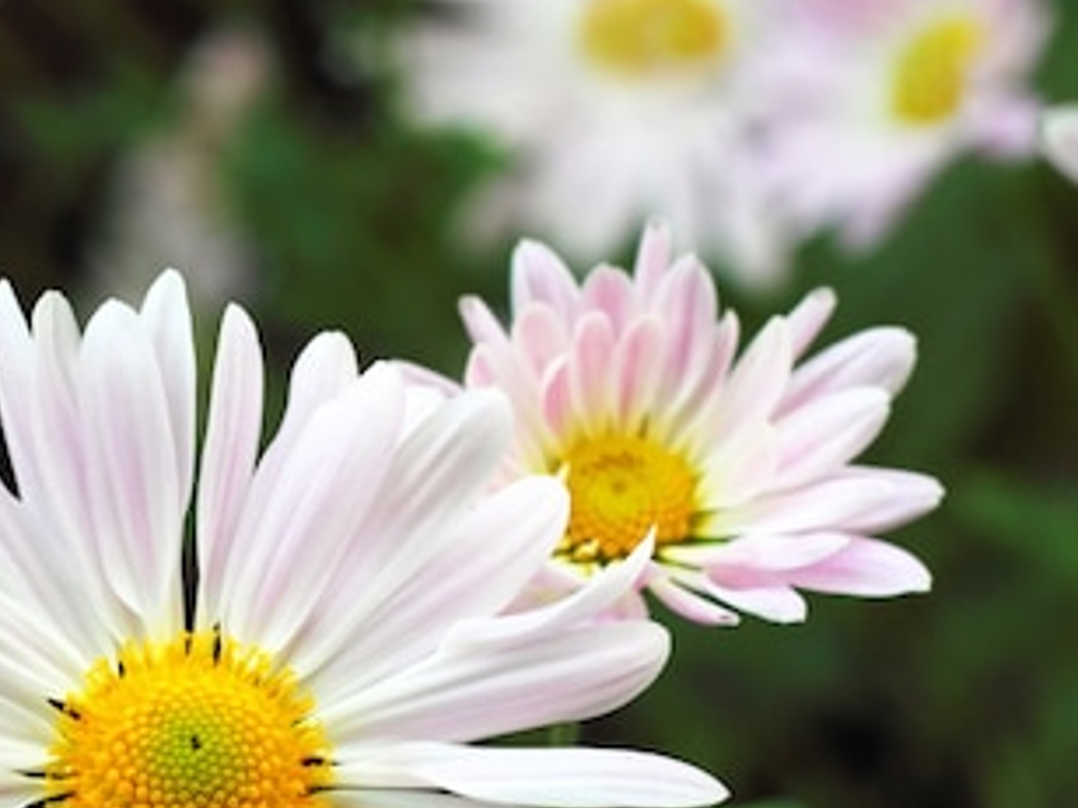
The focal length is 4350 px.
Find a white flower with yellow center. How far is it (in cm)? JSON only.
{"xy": [180, 792], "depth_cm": 26.3}
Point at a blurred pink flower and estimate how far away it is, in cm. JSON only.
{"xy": [701, 435], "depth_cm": 27.1}
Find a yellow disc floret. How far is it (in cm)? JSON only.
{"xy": [190, 771], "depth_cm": 26.3}
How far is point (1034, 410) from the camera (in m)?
0.540
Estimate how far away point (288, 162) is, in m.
0.443
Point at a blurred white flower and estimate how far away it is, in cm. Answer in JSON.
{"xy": [617, 36], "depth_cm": 49.2}
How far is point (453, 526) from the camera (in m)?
0.254
